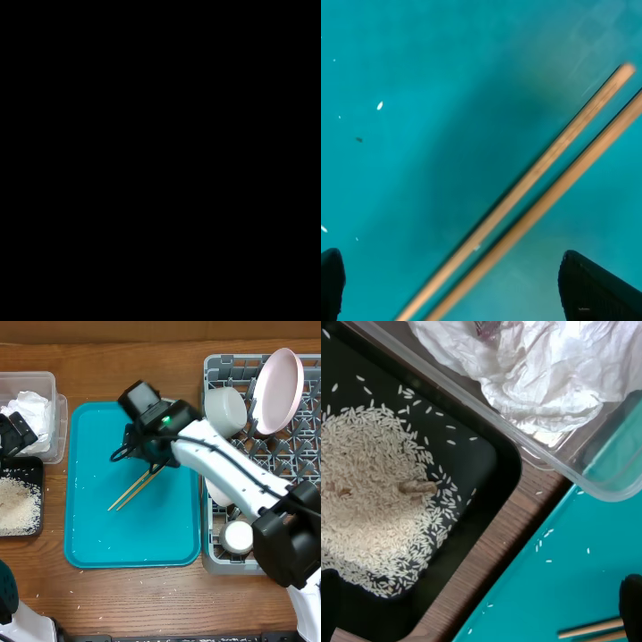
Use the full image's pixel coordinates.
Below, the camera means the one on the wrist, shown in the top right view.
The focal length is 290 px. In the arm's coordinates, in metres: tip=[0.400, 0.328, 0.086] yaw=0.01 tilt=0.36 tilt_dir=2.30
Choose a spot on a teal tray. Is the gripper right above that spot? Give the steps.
Teal tray: pixel (372, 178)
Spot straight below the gripper: (485, 193)
Error right in the image ≈ -0.077 m
Error up in the image ≈ 0.005 m
Image right, in the arm's axes = (cos(yaw), sin(yaw)) = (cos(0.01), sin(0.01)) = (1.000, 0.010)
Image up, in the arm's axes = (-sin(yaw), cos(yaw)) = (-0.010, 1.000)
Move = error right * image right + error up * image up = -0.077 * (1.000, 0.010) + 0.005 * (-0.010, 1.000) = (-0.077, 0.004) m
Goal = tip + move = (0.400, 0.328) + (-0.077, 0.004) = (0.323, 0.332) m
Length of the move = sqrt((-0.077)^2 + 0.004^2) = 0.077 m
Lined up (within 0.02 m)? 0.077 >= 0.02, so no
